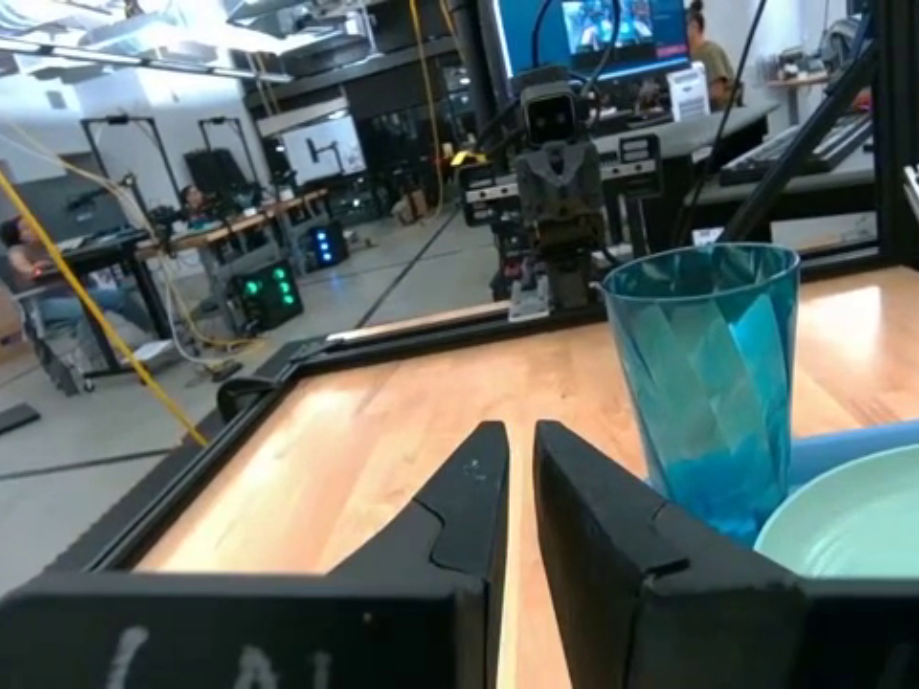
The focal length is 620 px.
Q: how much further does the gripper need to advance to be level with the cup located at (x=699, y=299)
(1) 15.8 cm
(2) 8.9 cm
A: (1) 15.8 cm
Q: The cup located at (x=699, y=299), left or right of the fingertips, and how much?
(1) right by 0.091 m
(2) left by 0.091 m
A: (1) right by 0.091 m
